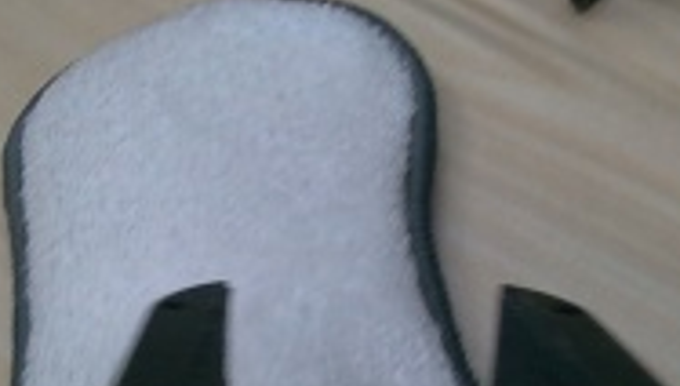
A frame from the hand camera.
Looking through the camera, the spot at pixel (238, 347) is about 154 mm away.
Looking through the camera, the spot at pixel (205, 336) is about 85 mm away.
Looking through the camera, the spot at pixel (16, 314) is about 164 mm away.
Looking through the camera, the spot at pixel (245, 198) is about 174 mm away.
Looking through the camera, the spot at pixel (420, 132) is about 183 mm away.
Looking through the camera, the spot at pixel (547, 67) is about 193 mm away.
